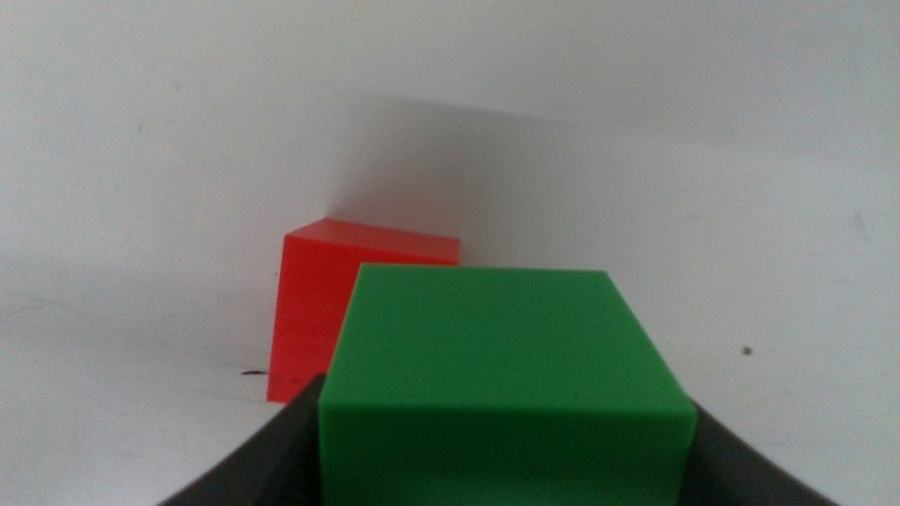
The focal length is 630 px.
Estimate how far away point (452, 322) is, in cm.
10.3
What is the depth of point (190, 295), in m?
0.227
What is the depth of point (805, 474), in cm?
22.9
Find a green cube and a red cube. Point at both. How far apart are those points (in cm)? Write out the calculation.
Green cube: pixel (504, 401), depth ≈ 8.2 cm
Red cube: pixel (329, 246), depth ≈ 17.5 cm
Gap across the image ≈ 4.4 cm
Depth gap = 17.5 - 8.2 = 9.3 cm
Distance = sqrt(gap across the image^2 + depth gap^2) = sqrt(4.4^2 + 9.3^2) = 10.3 cm
